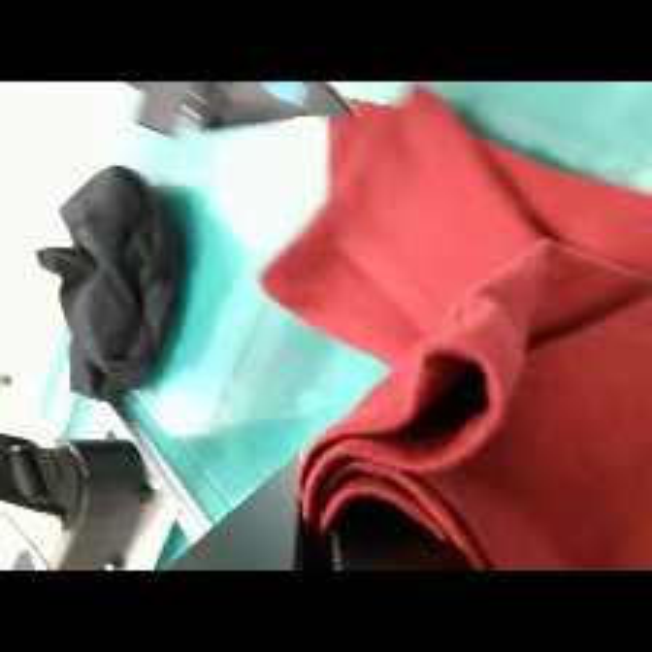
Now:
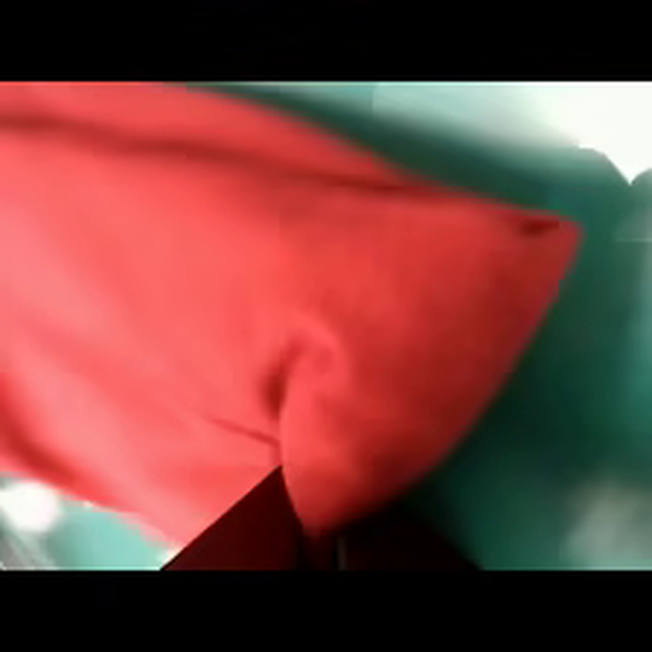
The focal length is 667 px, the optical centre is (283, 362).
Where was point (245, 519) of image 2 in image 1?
on the gripper
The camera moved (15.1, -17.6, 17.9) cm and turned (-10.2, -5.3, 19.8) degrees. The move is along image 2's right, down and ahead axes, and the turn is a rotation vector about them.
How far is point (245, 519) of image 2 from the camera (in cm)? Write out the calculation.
Same point in image 1: it moves with the camera, so can't triangulate
Estimated depth ≈ 12.3 cm
